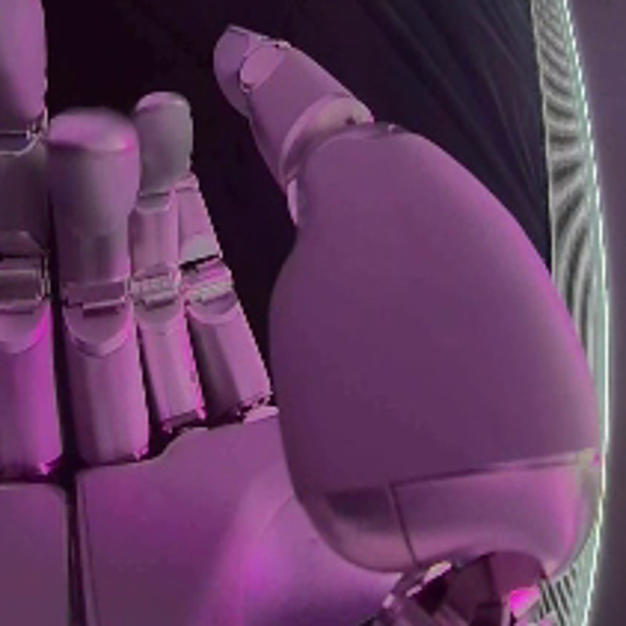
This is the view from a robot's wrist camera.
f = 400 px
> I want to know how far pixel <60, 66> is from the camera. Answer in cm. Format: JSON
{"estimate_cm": 48}
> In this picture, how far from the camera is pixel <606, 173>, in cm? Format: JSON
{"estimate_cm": 148}
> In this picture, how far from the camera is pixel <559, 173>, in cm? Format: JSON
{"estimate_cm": 170}
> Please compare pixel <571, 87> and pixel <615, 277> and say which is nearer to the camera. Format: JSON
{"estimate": "pixel <615, 277>"}
